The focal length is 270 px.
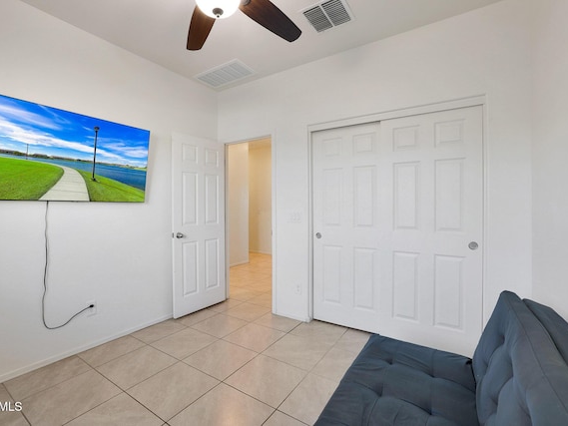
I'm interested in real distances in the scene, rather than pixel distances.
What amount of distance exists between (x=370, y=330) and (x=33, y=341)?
2.98 m

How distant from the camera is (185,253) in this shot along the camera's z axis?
311 cm

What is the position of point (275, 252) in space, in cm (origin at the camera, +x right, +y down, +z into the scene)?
(-12, 48, 322)

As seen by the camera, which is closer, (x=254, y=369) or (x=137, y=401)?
(x=137, y=401)

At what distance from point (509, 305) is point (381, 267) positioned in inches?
53.6

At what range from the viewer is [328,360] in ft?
7.47

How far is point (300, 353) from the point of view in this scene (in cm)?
238

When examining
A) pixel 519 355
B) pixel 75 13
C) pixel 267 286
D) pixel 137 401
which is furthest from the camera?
pixel 267 286

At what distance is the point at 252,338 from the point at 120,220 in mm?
1773

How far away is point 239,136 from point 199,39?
163cm

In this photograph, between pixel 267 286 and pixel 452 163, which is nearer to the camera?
pixel 452 163

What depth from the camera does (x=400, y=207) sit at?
2.58 m

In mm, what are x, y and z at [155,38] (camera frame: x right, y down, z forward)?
(-1222, -1648, 2461)

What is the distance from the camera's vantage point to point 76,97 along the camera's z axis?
229cm

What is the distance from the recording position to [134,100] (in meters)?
2.73

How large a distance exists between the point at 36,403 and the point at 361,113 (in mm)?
3458

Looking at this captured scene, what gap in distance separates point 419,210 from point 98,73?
326cm

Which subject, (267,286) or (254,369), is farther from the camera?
(267,286)

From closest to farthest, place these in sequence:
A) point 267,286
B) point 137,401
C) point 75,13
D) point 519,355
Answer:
point 519,355 < point 137,401 < point 75,13 < point 267,286

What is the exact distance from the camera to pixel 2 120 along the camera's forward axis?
6.01 feet

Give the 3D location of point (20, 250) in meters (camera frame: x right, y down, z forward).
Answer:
(-2.06, 0.30, 1.98)

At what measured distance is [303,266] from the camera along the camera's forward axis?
3.04m

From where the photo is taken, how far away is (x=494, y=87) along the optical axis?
2.20m
